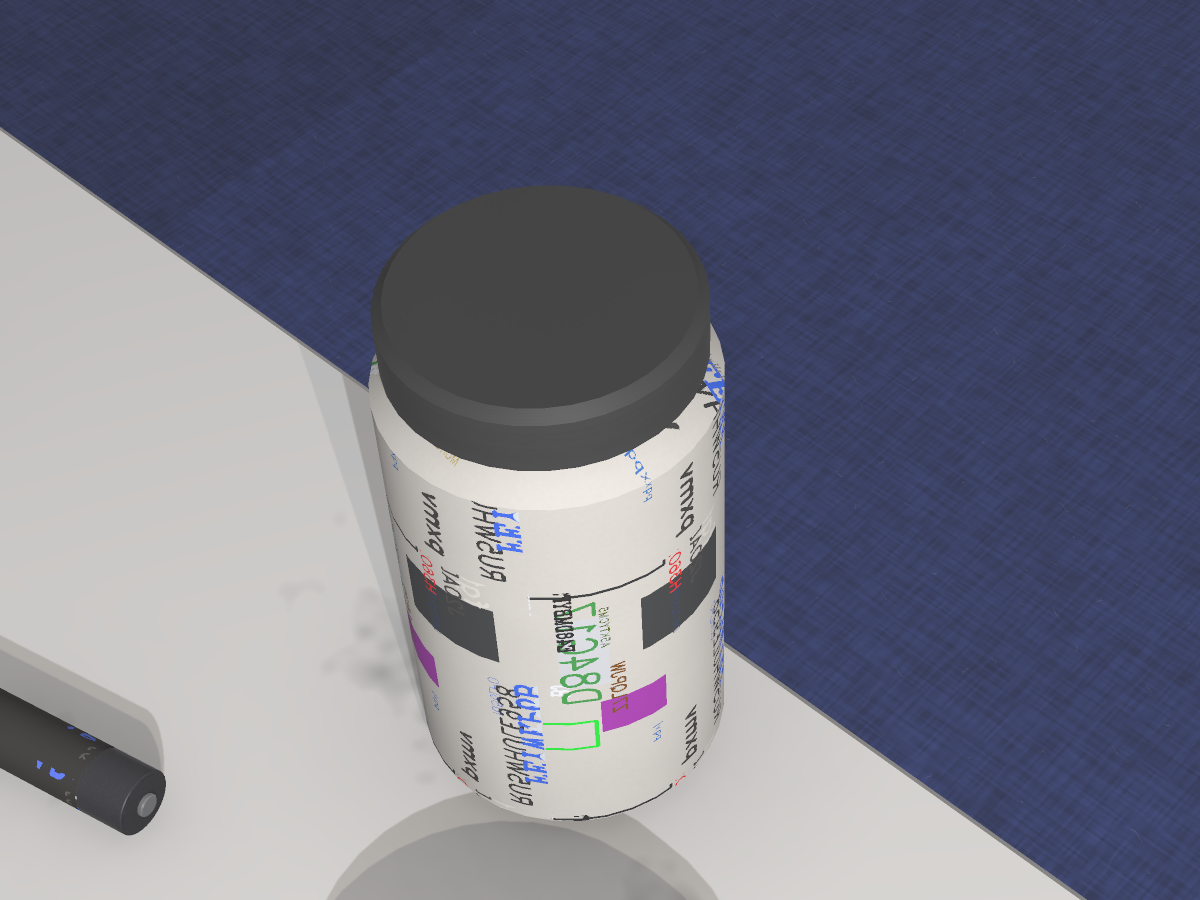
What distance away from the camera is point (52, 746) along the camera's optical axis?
0.44m

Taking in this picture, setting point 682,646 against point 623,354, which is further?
point 682,646

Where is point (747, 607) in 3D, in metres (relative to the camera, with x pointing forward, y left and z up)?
(1.571, -0.107, -0.114)

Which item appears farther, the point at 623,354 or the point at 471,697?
the point at 471,697

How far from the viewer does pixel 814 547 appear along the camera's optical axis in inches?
63.19

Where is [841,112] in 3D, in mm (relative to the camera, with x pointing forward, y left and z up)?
(1930, -215, 300)

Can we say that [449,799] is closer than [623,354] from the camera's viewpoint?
No

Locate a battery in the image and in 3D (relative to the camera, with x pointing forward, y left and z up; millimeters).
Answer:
(78, 767), at (435, 104, -64)

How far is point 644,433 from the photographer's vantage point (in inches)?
14.06

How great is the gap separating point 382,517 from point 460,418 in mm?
147

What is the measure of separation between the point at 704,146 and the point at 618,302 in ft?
5.14

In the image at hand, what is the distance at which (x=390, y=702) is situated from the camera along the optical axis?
1.507 ft

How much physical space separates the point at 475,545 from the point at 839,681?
1179mm

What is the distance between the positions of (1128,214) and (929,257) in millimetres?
177

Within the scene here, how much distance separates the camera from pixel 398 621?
47.3 centimetres

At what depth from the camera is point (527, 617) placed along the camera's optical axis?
382 millimetres

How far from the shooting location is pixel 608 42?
200.9 centimetres

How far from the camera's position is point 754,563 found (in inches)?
62.89
